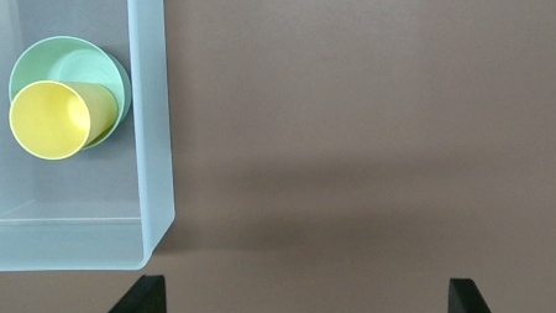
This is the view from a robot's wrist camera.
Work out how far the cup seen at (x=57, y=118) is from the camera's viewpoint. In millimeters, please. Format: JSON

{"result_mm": 496}

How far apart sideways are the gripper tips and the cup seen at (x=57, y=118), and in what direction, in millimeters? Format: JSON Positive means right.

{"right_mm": -285}

